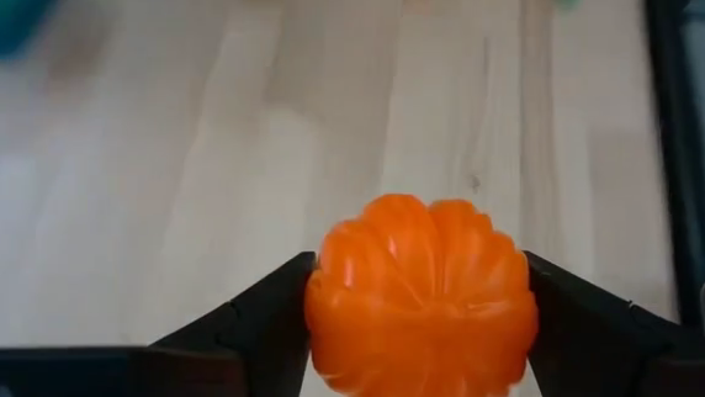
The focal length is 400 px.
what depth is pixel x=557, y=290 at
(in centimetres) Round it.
about 8 cm

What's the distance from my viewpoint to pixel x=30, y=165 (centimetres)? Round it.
about 29 cm

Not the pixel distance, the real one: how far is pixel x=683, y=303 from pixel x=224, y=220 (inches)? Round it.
about 11 in

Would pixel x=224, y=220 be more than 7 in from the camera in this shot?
yes

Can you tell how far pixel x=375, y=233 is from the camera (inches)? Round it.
about 3 in

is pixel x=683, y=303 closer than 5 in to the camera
no

